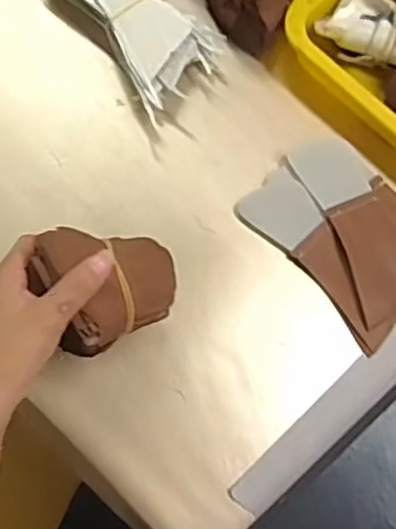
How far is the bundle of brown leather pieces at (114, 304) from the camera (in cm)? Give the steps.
Edge pixels: (28, 286), (176, 286)
Physical size ≈ 10.6 cm
Apparent size = 176 − 28 = 148 px
Focal length ≈ 640 px
Distance = focal length × physical size ÷ apparent size = 640 × 10.6 ÷ 148 = 45.8 cm
